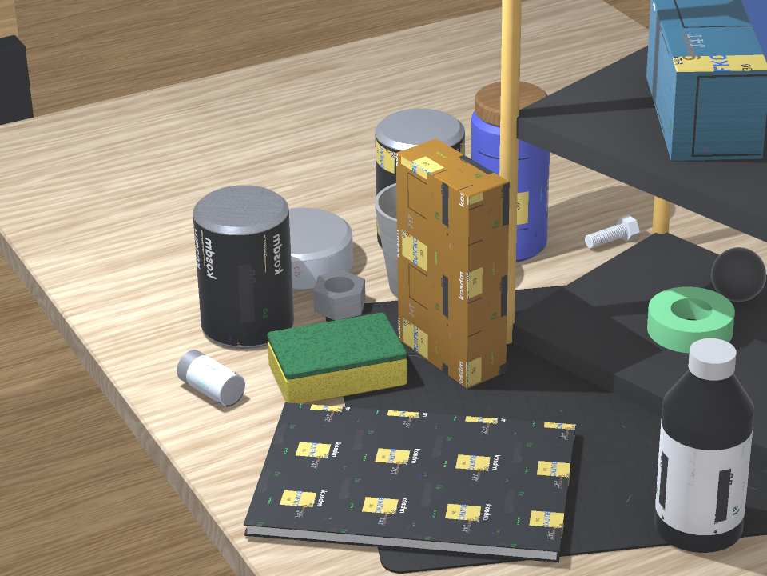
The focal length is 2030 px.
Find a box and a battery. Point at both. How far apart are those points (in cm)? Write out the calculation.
Box: at (452, 261), depth ≈ 149.7 cm
Battery: at (211, 378), depth ≈ 152.2 cm
Difference across the image ≈ 20.0 cm
Depth difference = 152.2 − 149.7 = 2.5 cm
Distance = √(difference across the image² + depth difference²) = √(20.0² + 2.5²) = 20.2 cm
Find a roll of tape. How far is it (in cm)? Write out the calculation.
Location: (684, 307)
Edges: (648, 316), (732, 323)
Span in the image = √((732 − 648)² + (323 − 316)²) = 84 px
Actual span ≈ 6.4 cm
Depth = focal length × actual span / span in the image = 2030 × 6.4 / 84 = 154.7 cm
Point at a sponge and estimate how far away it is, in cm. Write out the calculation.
Location: (337, 358)
Edges: (271, 370), (404, 347)
Span in the image = √((404 − 271)² + (370 − 347)²) = 135 px
Actual span ≈ 10.2 cm
Depth = focal length × actual span / span in the image = 2030 × 10.2 / 135 = 153.4 cm
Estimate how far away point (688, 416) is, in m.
1.323
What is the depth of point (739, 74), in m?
1.395
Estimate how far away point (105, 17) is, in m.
3.773
